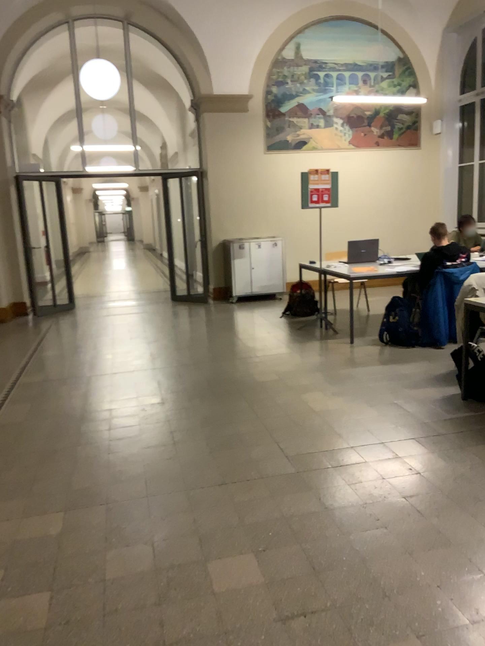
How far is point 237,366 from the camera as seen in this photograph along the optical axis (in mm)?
4863

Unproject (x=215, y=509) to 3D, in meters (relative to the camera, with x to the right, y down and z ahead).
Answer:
(-0.13, 0.92, 2.56)

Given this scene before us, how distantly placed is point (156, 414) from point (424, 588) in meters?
2.28

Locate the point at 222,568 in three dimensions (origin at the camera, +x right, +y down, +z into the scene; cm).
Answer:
(-8, 100, 214)

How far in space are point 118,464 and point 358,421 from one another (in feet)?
5.06

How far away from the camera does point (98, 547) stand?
2316mm

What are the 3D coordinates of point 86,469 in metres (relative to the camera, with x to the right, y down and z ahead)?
(-0.88, 0.86, 3.05)

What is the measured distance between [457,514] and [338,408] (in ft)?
4.67

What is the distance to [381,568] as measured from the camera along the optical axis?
6.83 ft

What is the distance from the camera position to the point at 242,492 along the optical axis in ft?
8.90

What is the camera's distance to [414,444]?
3.15m

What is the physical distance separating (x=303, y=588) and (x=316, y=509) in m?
0.54

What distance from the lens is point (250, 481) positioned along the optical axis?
2811 mm

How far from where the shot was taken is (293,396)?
4074 millimetres

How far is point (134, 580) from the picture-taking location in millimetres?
2090

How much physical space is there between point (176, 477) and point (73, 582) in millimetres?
877

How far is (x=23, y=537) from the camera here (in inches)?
95.5
